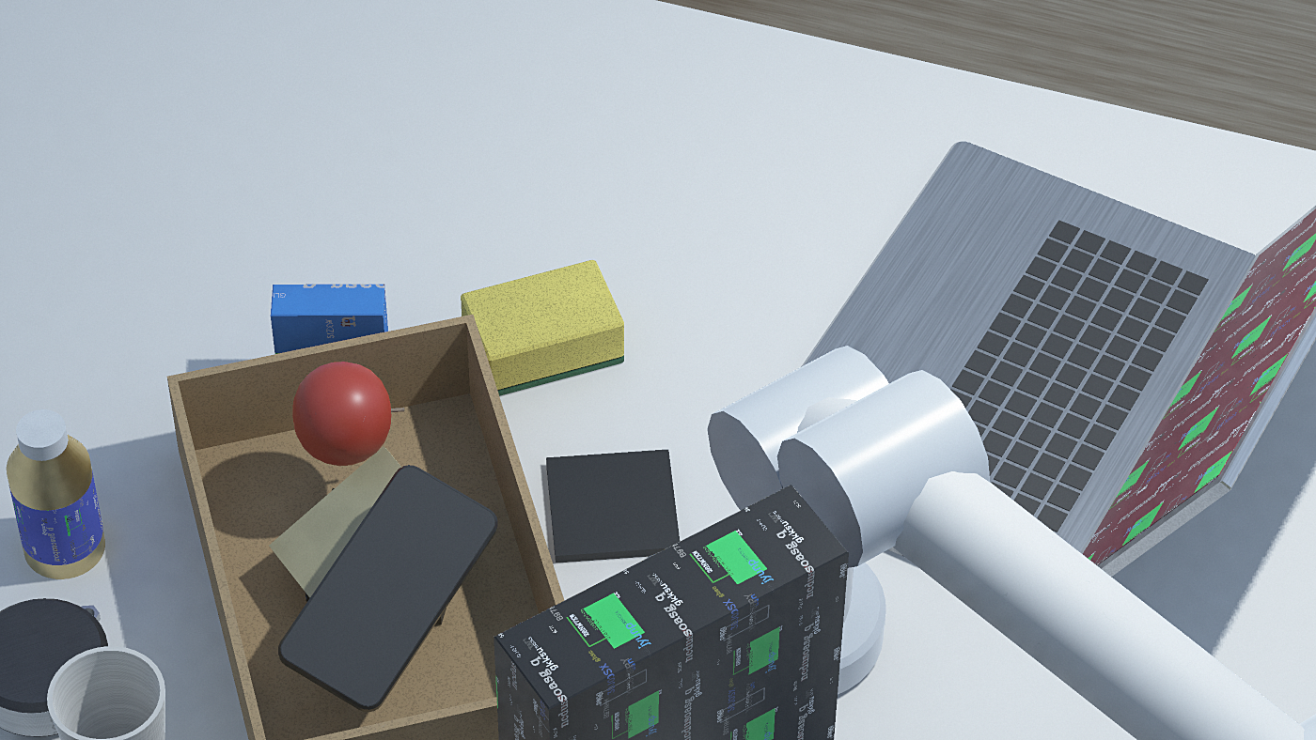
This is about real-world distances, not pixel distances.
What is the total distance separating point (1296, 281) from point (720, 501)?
1.287ft

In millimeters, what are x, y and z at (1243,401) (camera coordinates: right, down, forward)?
(353, 19, 2157)

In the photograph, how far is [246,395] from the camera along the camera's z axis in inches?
90.57

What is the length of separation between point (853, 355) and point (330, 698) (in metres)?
0.398

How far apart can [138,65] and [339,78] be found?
0.475 ft

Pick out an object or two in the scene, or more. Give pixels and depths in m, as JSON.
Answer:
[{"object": "laptop", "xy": [1087, 344], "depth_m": 2.378}, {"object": "phone", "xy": [387, 588], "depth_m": 2.167}]

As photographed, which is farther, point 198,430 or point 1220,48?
point 1220,48

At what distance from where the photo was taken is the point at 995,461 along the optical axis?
2.314 meters

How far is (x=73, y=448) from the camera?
7.236 feet

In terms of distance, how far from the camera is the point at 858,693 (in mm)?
2213

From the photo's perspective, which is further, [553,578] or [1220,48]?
[1220,48]

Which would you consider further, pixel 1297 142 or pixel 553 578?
pixel 1297 142

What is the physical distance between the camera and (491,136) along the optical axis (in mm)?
2513

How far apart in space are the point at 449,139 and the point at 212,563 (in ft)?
1.481

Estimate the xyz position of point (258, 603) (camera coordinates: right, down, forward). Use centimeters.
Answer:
(-25.1, 14.7, 225.0)

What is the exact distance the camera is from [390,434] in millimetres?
2337

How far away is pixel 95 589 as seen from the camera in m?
2.260

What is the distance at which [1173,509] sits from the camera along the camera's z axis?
2123 millimetres
